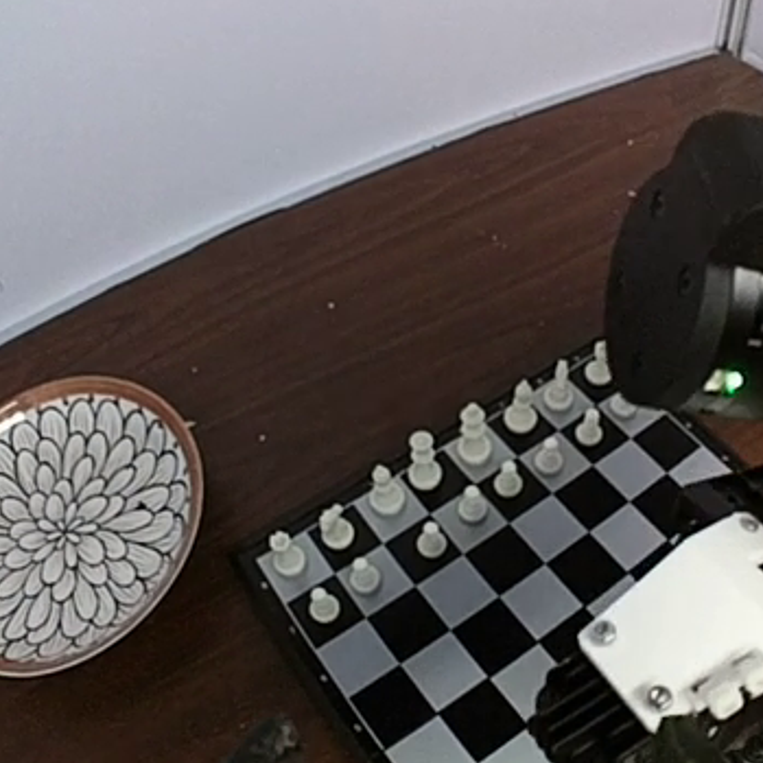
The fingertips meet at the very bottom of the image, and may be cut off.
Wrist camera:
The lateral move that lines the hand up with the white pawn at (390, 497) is 49 millimeters to the left.
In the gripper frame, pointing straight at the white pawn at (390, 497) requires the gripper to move down.
